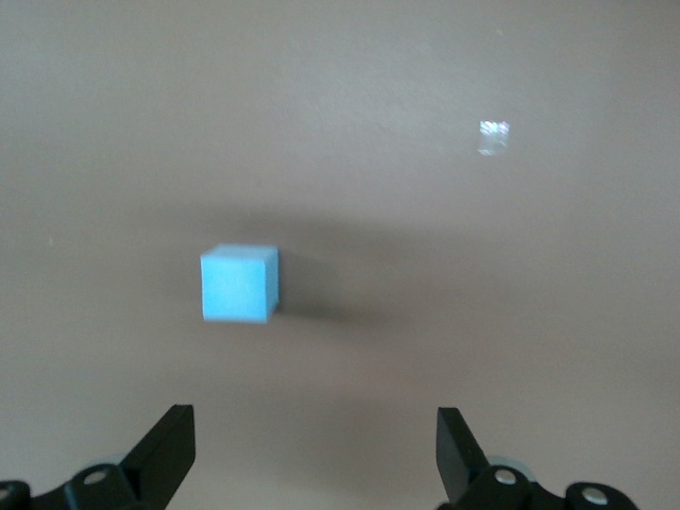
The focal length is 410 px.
Looking through the camera, the spot at pixel (556, 73) is about 37.4 centimetres away.
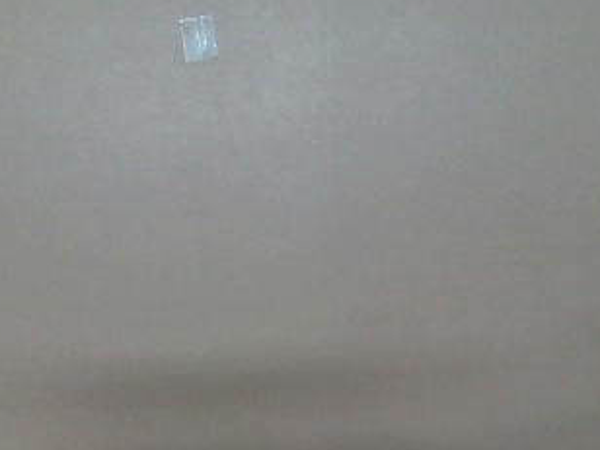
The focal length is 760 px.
Looking through the camera, the spot at pixel (486, 269) is about 57.3 centimetres away.
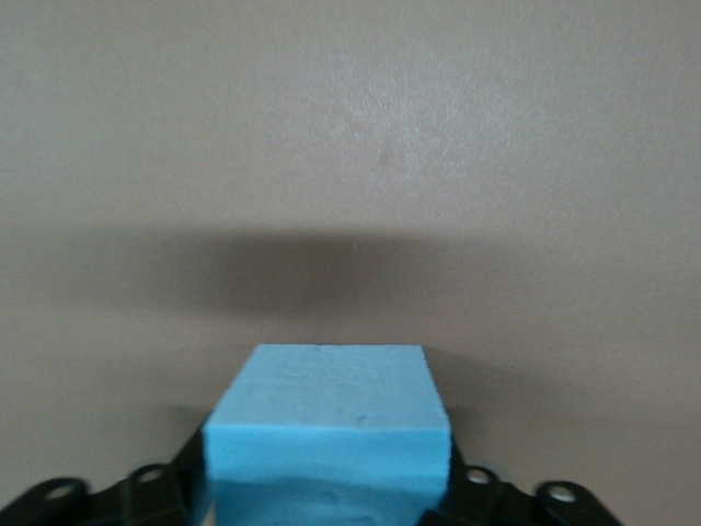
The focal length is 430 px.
Looking through the camera, the spot at pixel (320, 468) is about 10.4 centimetres away.
